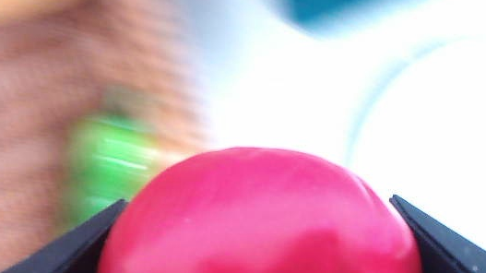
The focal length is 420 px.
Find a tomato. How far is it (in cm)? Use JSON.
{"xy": [245, 237], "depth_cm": 7.7}
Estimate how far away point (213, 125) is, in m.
0.27
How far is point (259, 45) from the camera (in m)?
0.27
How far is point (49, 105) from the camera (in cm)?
24.1
